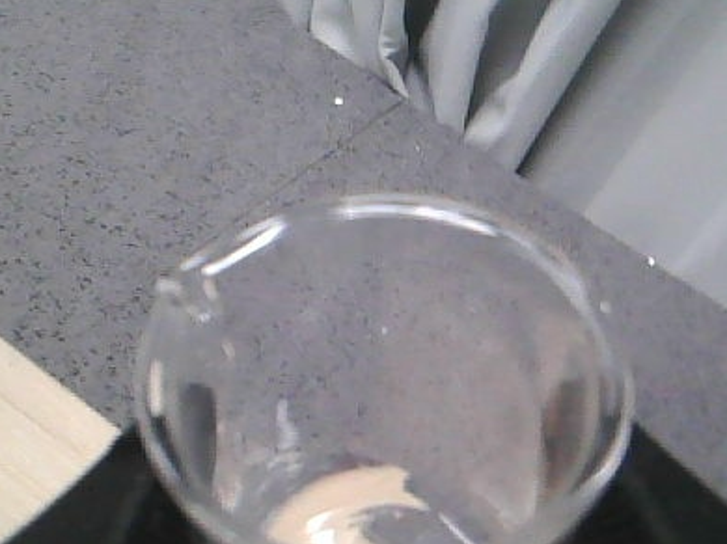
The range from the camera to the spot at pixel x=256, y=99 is 51.8 cm.
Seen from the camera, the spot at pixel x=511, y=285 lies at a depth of 11.2 cm.
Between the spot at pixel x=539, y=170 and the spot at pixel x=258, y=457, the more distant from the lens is the spot at pixel x=539, y=170.
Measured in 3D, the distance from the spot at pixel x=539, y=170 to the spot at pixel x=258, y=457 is 48.4 cm.
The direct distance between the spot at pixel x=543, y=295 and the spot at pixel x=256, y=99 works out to 42.9 cm.
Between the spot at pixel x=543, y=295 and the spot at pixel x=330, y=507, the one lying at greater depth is the spot at pixel x=330, y=507.
